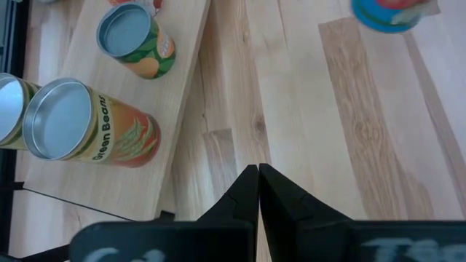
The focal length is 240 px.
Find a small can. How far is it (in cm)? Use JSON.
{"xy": [83, 127], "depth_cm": 17.8}
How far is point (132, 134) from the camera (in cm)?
22.3
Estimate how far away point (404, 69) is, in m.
0.269
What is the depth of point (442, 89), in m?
0.256
